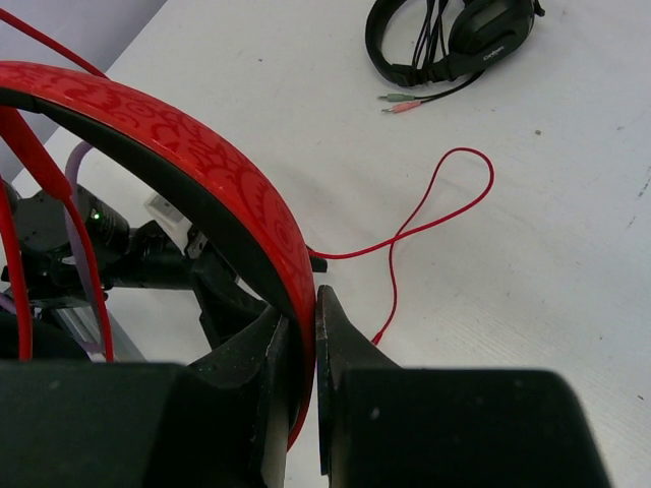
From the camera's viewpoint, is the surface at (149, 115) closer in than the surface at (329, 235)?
yes
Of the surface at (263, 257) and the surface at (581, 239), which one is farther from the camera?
the surface at (581, 239)
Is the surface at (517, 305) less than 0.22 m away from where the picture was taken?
no
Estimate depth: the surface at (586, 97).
about 0.418 m
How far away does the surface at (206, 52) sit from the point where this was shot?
about 0.654 m
